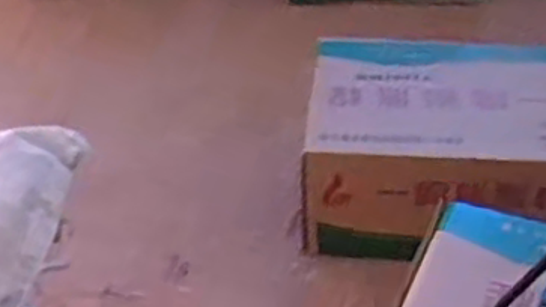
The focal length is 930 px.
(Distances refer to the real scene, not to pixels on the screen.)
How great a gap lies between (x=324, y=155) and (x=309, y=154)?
0.062 ft

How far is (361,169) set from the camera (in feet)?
3.88

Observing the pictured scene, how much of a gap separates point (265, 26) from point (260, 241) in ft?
2.72

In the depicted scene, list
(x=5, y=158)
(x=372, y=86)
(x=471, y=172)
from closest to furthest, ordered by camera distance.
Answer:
1. (x=5, y=158)
2. (x=471, y=172)
3. (x=372, y=86)

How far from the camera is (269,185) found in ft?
4.36

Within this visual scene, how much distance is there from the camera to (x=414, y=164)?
1175 mm

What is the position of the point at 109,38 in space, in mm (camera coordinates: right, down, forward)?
(-359, -252, 2073)

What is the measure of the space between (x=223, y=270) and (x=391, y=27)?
95.9cm

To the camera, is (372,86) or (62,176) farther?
(372,86)

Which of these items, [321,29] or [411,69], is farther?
[321,29]

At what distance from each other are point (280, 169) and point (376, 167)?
0.20m

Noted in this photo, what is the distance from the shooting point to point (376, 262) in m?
1.28

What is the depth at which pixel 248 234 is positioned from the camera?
4.265 ft

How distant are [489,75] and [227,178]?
0.40 m

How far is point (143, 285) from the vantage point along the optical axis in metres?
1.24

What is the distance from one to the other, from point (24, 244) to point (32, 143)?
0.400ft

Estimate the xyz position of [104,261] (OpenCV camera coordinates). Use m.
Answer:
(-0.224, 0.143, 1.244)

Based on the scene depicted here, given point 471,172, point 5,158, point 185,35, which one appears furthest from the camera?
point 185,35

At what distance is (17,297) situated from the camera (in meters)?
0.84

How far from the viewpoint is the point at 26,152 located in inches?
37.30

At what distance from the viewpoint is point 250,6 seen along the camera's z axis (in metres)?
2.00

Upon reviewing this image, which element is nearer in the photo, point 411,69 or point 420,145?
point 420,145

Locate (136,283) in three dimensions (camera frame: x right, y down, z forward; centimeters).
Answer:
(-18.2, 17.3, 123.8)
